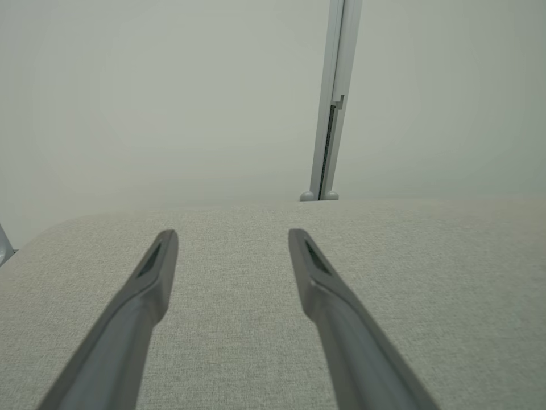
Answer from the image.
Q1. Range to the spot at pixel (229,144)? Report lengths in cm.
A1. The camera is 75.6 cm from the spot at pixel (229,144).

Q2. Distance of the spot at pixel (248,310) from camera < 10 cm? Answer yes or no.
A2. No.

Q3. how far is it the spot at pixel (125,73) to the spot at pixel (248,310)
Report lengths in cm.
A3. About 65.0 cm.

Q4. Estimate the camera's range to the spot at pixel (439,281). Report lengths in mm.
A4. I'd say 311 mm.

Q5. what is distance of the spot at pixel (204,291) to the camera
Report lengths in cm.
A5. The spot at pixel (204,291) sits about 28.2 cm away.

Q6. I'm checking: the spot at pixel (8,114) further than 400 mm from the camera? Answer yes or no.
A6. Yes.

